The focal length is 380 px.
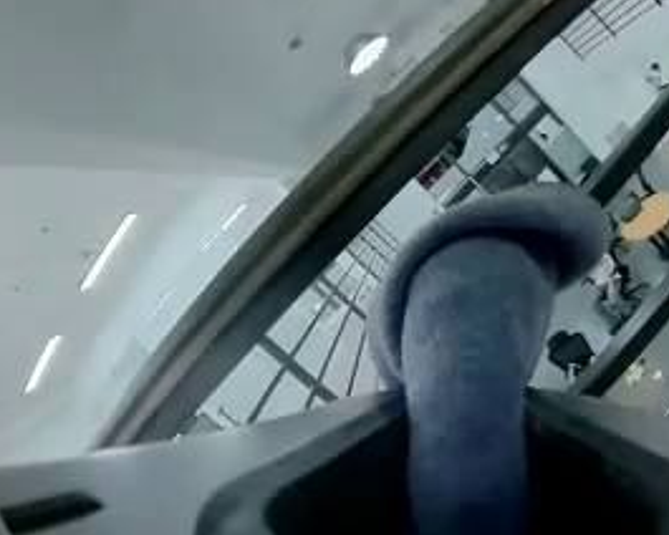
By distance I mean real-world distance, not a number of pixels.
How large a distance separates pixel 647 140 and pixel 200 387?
2.165ft

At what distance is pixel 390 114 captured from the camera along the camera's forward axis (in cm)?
39.9

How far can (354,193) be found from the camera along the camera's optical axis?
0.422 m

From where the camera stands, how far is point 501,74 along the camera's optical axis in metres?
0.374

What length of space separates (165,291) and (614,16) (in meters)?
9.696

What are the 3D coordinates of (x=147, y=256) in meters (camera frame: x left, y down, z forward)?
(3.006, -0.123, 6.296)

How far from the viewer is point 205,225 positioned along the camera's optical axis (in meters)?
6.190

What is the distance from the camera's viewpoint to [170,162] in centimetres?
274.4

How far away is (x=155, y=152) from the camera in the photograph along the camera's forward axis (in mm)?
2459

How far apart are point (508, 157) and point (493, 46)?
912.7 cm

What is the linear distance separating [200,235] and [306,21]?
3531 mm

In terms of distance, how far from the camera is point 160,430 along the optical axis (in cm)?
50.6

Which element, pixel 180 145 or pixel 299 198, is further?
pixel 180 145

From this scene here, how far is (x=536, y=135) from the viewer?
7.960 meters

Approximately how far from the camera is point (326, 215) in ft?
1.415

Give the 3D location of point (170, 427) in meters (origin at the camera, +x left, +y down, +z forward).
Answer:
(0.223, 0.211, 0.516)

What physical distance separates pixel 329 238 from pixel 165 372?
26.7 cm

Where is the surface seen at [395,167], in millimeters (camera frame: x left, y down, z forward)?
(-64, -110, 414)

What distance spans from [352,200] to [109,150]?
2175mm
